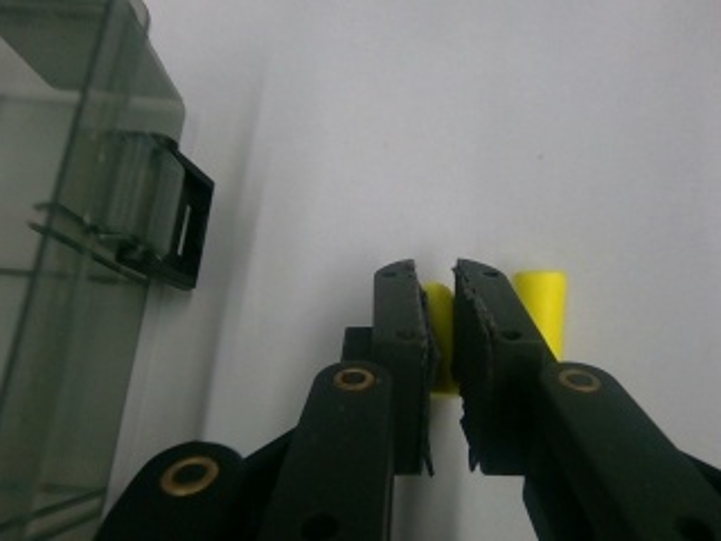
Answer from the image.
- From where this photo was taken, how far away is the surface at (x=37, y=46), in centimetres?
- 11.5 cm
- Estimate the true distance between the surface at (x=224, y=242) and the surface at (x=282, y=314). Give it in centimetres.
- 2.4 cm
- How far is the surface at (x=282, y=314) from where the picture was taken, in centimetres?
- 12.2 cm
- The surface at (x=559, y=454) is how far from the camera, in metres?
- 0.060 m
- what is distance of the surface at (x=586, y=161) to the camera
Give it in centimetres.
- 13.2 cm
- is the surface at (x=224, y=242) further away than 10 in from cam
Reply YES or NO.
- NO
